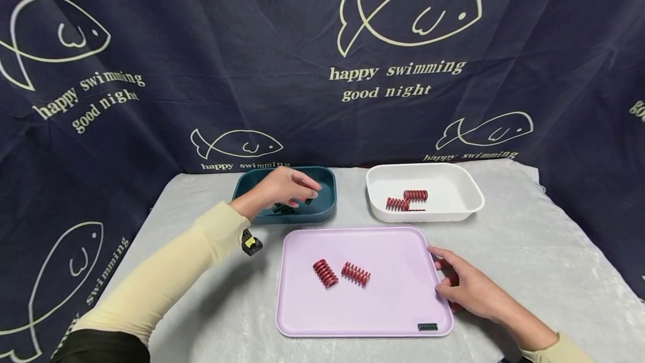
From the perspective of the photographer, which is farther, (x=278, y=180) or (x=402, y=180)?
(x=402, y=180)

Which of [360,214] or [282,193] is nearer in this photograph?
[282,193]

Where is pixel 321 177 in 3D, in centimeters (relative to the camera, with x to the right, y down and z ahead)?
(1.2, -1.2, 62.8)

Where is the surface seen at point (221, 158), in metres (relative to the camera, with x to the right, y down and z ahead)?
(-0.267, -0.071, 0.664)

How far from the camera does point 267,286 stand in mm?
467

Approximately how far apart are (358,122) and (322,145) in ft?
0.359

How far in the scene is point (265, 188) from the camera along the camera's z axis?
39.1 centimetres

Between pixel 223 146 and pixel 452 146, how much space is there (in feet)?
2.000

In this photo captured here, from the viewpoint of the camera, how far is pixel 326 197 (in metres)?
0.613

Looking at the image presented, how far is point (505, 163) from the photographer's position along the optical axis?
0.660 metres

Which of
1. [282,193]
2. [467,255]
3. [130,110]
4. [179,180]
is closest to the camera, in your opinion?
[282,193]

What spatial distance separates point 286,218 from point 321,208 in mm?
110

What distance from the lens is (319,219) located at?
1.780 ft

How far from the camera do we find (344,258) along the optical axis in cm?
49.4

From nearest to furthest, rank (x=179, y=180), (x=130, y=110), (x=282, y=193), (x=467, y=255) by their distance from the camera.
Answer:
(x=282, y=193) → (x=467, y=255) → (x=130, y=110) → (x=179, y=180)

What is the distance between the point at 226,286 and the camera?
475 millimetres

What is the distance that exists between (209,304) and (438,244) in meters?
0.480

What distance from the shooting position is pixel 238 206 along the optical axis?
0.364 metres

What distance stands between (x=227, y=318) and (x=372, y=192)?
42.5 centimetres

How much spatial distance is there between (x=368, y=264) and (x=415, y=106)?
1.273ft

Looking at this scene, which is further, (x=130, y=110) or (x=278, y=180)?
(x=130, y=110)

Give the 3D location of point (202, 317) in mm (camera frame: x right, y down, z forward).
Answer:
(-211, 279, 438)

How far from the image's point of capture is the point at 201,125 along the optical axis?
1.854ft
